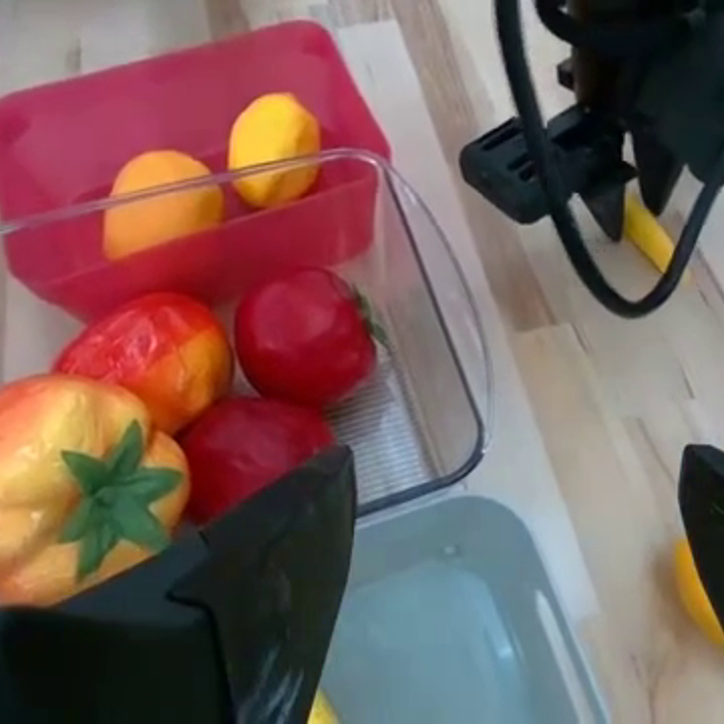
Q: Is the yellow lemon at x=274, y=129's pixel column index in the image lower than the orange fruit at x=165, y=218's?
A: no
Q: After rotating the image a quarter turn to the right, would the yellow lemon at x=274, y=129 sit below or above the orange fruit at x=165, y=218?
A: below
